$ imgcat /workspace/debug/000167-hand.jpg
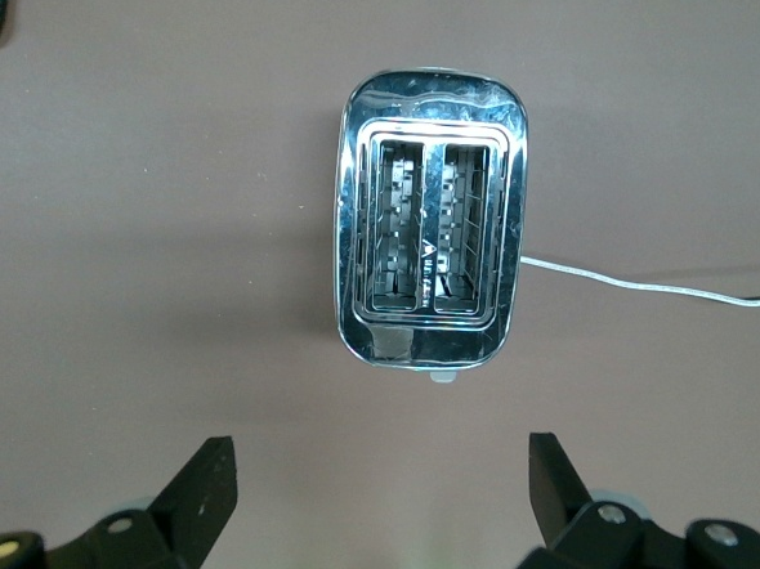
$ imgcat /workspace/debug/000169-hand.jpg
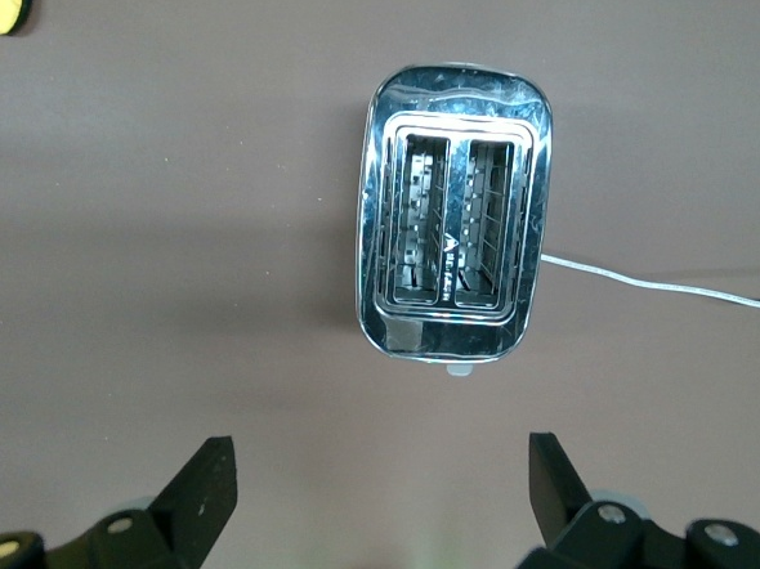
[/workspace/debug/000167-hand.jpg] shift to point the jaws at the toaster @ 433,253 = 2.8 centimetres right and 3.7 centimetres up
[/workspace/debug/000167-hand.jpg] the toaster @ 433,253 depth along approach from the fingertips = 25.6 centimetres
